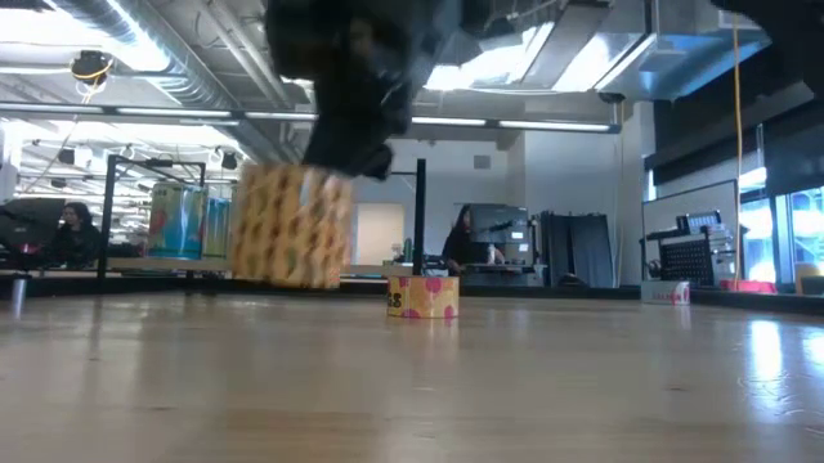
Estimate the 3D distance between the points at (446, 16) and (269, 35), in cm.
12.5
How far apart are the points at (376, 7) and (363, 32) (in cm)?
2.8
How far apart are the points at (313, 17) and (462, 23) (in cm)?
16.2
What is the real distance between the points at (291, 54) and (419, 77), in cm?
9.2
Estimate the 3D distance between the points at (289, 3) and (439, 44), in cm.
10.3
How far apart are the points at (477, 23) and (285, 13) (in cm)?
15.4
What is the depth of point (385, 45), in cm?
27.5
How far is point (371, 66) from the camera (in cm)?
25.8
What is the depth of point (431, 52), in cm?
29.7
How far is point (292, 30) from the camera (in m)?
0.27
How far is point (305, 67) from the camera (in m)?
0.31
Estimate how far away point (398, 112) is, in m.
0.31
